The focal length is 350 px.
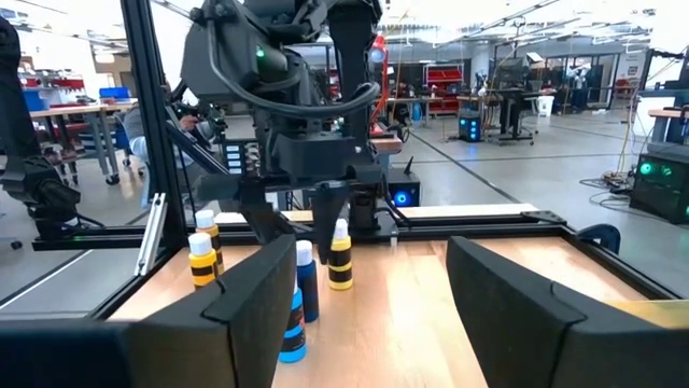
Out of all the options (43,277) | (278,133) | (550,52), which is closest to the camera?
(278,133)

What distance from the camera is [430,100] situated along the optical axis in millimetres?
5396

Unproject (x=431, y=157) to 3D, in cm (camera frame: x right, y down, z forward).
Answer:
(124.8, -46.9, 495.6)

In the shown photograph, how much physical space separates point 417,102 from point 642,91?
2839 millimetres

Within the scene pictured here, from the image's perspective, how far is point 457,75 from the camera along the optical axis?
5.36 metres

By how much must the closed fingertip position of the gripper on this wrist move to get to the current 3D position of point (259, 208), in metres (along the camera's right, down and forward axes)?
(-0.086, -0.003, 0.207)

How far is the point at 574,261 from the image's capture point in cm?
55.4

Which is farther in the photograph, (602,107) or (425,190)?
(602,107)

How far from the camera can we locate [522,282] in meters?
0.07

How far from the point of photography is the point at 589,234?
1.907 ft

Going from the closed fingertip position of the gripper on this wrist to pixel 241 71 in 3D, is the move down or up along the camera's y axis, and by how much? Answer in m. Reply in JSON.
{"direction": "up", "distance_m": 0.105}

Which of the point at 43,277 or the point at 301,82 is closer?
the point at 301,82

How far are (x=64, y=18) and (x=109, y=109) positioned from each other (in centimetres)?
121.9

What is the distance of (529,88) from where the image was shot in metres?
5.33

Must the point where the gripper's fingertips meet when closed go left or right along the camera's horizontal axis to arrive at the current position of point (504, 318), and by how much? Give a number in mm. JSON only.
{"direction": "right", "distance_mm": 24}

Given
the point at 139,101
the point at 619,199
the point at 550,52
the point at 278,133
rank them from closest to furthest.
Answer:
the point at 278,133 < the point at 139,101 < the point at 619,199 < the point at 550,52

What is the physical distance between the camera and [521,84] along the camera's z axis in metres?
5.34

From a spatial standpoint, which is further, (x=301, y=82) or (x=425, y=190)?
(x=425, y=190)

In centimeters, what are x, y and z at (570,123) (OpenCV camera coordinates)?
(370.2, -110.0, 565.9)

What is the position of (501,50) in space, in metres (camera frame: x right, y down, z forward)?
(2.407, -2.142, 5.291)

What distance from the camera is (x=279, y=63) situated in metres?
0.29

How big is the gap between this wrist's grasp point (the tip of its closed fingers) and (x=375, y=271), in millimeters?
458

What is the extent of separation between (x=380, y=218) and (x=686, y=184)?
10.141 feet

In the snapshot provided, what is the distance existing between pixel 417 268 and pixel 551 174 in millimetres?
4152

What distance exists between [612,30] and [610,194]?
9.870 feet

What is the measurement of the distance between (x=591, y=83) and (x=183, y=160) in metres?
6.22

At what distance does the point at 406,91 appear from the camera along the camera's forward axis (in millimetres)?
5405
